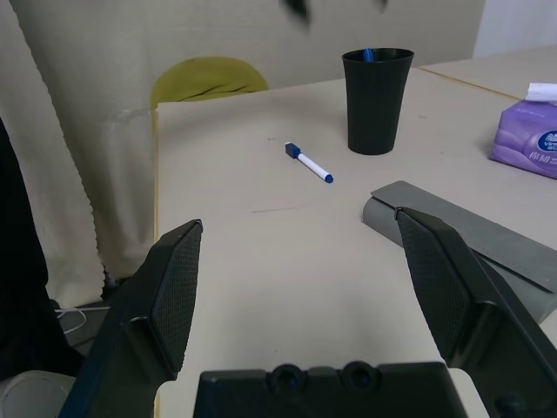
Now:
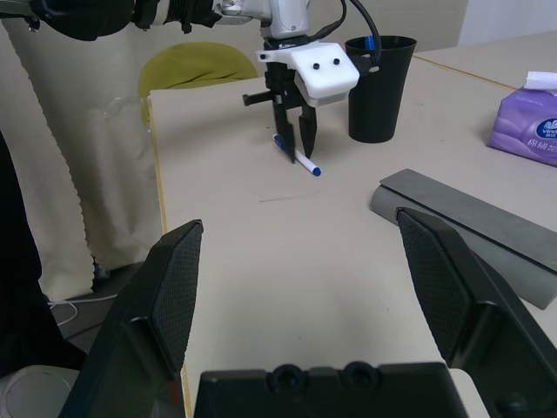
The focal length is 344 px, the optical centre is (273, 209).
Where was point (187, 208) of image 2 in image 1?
[181, 218]
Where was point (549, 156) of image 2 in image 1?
[552, 169]
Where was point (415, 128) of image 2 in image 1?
[416, 140]
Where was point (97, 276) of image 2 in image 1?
[107, 284]
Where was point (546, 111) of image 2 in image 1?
[548, 123]
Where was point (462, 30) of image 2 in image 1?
[475, 43]
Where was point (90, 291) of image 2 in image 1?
[99, 299]
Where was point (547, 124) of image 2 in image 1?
[549, 136]
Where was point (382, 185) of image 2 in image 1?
[373, 197]
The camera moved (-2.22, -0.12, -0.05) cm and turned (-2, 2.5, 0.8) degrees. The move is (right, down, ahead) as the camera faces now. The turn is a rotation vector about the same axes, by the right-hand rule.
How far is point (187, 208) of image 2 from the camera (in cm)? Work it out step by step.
Same point in image 1: (181, 218)
Lens distortion: small
Without the rotation = (181, 218) rotated by (2, -2.5, -0.8) degrees = (165, 207)
Shift in x = 165 - 187 = -22 px
Pixels from centre = 165 - 273 = -108 px
Depth = (focal length × move right - pixels from centre × move ahead) / shift = (344 × (-2.22) - (-108) × (-0.05)) / (-22) = (-763.68 - 5.4) / (-22) = -769.08 / (-22) = 35.0 cm
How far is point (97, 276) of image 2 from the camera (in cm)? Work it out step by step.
Same point in image 1: (107, 284)
Lens distortion: small
Without the rotation = (107, 284) rotated by (2, -2.5, -0.8) degrees = (90, 275)
Shift in x = 90 - 97 = -7 px, too small to triangulate
Depth ≈ 125.9 cm
